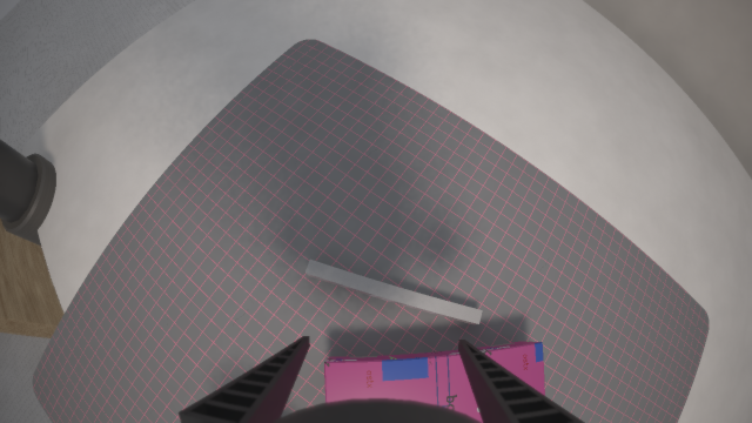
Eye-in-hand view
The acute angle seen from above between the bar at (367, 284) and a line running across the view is 17°.
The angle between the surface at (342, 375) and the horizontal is 0°.
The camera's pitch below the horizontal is 70°.
